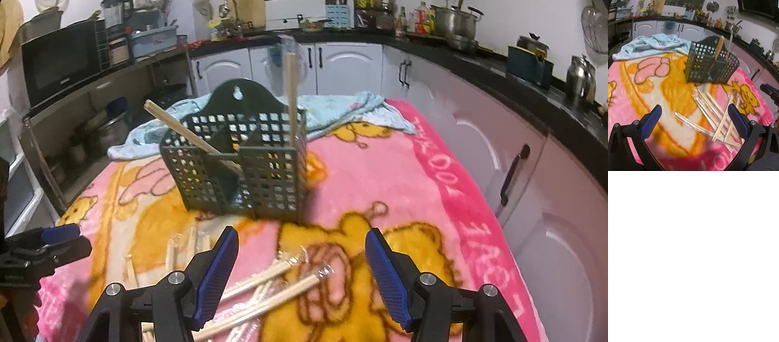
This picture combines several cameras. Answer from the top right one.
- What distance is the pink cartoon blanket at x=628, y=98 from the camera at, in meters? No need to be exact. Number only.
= 0.17
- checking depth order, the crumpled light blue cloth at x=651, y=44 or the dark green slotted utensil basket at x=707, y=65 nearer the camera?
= dark green slotted utensil basket
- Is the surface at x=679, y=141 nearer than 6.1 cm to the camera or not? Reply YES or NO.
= NO
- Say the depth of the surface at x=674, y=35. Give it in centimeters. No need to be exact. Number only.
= 45
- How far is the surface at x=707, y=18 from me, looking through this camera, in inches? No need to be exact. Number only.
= 53
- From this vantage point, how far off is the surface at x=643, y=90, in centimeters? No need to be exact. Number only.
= 20
